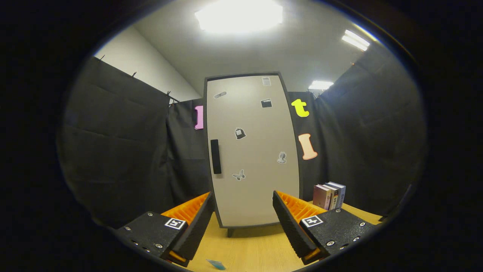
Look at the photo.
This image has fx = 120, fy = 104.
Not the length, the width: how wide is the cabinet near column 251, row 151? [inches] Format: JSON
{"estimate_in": 13.7}
